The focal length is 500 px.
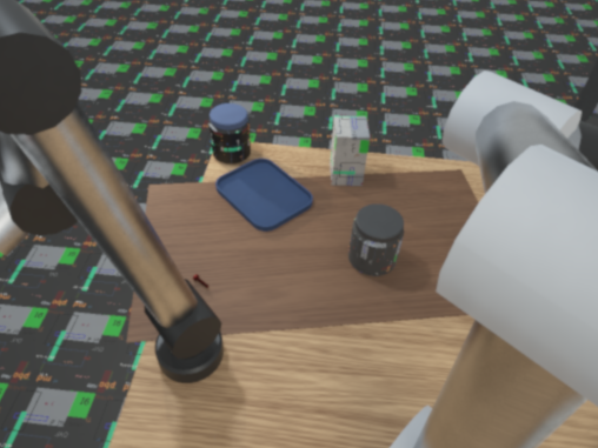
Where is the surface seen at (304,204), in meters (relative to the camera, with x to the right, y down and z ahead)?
(0.010, -0.039, 0.954)

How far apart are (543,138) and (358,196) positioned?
602mm

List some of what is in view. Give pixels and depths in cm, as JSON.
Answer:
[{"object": "box", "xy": [349, 151], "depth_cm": 93.4}, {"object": "tray", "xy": [264, 194], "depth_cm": 96.8}, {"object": "jar", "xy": [230, 133], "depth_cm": 96.9}]

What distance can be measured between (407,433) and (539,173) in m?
0.375

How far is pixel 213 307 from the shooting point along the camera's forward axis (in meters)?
0.793

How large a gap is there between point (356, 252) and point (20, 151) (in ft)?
1.767

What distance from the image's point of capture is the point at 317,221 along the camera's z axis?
3.043 ft

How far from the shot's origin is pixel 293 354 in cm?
74.2

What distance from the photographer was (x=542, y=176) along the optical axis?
23.8 centimetres

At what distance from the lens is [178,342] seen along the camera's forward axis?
62.3cm

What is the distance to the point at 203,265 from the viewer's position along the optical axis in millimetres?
850

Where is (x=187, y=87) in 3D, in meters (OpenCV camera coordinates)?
(-0.599, -0.737, 2.687)

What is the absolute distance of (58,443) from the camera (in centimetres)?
141.6

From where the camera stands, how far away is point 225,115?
0.975 m
